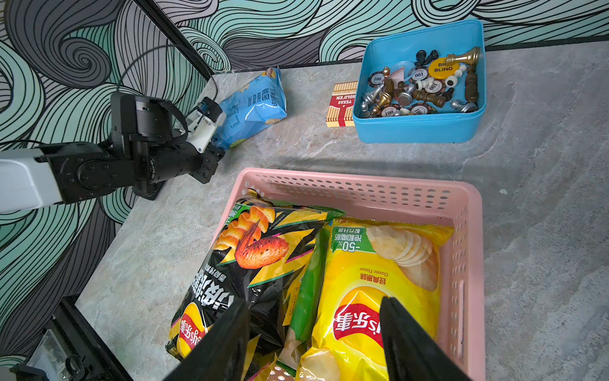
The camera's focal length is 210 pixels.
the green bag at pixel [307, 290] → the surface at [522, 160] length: 331 millimetres
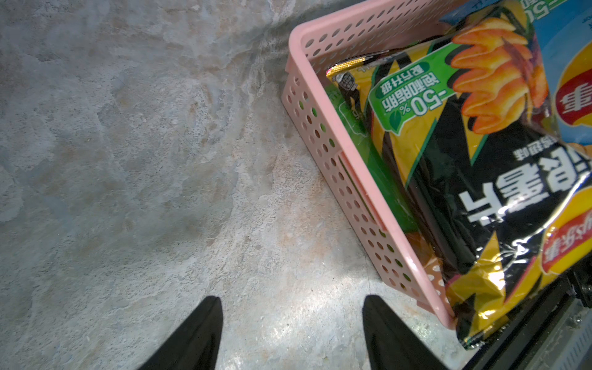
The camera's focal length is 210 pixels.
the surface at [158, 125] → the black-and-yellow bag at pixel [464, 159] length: 256 millimetres
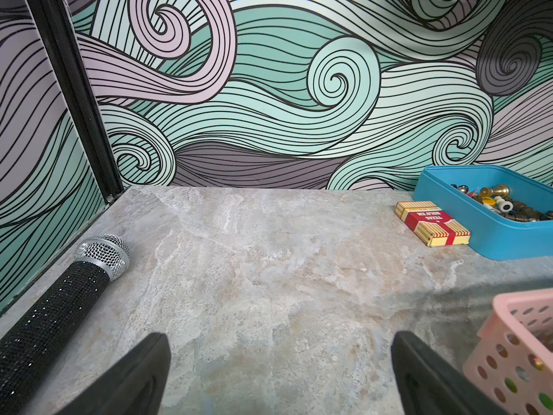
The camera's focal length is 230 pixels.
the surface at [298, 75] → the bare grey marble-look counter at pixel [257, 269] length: 337 millimetres
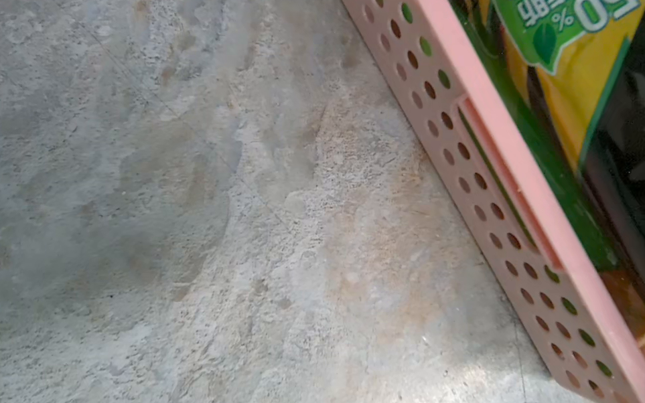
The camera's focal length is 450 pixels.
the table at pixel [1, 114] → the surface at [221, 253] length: 104 millimetres
